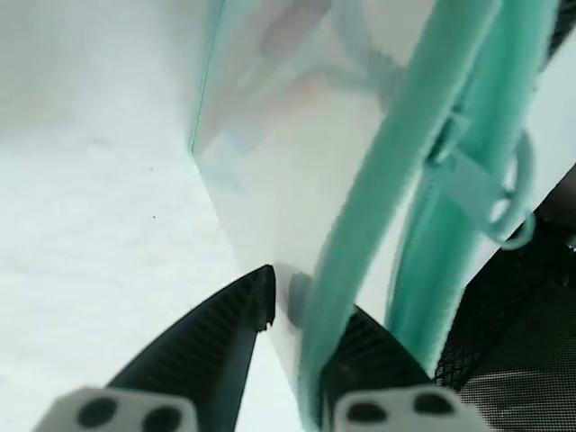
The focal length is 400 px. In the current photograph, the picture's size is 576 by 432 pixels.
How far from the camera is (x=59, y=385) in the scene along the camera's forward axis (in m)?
0.31

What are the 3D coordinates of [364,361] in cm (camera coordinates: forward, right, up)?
(9.3, 1.5, -3.3)

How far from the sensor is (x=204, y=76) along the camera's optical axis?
0.765 feet

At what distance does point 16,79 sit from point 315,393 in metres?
0.22

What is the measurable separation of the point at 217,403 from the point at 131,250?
21.6 centimetres

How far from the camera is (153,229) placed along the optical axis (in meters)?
0.27

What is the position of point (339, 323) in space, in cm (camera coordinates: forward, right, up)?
(9.3, 1.0, -2.5)

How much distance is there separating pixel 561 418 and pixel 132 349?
0.60 m

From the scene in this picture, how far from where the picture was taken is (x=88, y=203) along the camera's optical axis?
0.826ft

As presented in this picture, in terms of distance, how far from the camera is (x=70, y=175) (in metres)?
0.24

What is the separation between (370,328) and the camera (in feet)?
0.34

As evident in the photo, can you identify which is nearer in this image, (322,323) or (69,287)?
(322,323)

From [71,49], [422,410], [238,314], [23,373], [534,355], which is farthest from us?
[534,355]

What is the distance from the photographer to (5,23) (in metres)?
0.19

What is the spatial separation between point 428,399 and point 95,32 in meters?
0.23

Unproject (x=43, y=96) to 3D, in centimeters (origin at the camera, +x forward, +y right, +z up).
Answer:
(21.7, -13.5, 6.4)

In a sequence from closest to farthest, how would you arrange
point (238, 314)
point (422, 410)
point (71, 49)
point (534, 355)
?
point (422, 410), point (238, 314), point (71, 49), point (534, 355)

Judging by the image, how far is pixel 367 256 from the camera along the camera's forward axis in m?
0.09

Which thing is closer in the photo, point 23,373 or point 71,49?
point 71,49

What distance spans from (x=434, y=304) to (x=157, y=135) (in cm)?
19.5

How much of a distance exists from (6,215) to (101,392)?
210mm

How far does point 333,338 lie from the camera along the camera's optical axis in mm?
94
